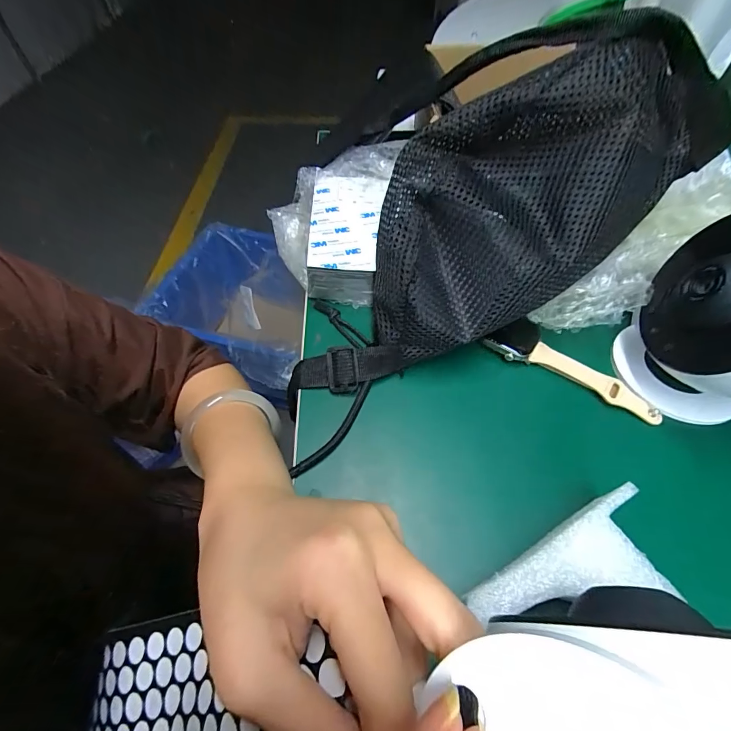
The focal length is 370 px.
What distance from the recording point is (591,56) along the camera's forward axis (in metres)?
0.200

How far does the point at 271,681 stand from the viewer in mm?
103

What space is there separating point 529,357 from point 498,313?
58mm

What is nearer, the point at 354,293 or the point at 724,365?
the point at 724,365

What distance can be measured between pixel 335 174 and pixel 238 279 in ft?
2.673

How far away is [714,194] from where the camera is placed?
284 mm

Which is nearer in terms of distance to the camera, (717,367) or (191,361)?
(717,367)

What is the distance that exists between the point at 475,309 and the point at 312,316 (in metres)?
0.139

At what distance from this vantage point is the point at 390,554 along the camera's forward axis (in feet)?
0.370

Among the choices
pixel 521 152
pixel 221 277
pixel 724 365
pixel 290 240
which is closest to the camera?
pixel 724 365

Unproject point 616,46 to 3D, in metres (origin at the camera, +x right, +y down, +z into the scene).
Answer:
(0.136, -0.173, 0.199)

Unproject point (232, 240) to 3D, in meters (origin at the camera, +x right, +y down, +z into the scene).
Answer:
(-0.404, -0.379, 1.111)

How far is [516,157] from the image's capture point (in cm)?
22.9

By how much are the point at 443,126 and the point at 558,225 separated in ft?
0.304

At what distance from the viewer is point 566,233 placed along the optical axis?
0.722 feet

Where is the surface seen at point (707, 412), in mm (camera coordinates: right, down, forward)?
(229, 32, 245)

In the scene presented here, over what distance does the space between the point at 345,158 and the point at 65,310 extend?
0.853ft

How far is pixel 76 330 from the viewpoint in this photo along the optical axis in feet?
0.691

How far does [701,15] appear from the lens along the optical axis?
33.0 cm

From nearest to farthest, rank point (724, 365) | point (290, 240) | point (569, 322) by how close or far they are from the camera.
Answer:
point (724, 365) < point (569, 322) < point (290, 240)

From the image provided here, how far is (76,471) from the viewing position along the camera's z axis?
309mm

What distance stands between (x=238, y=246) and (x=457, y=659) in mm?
1196

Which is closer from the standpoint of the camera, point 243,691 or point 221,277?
point 243,691
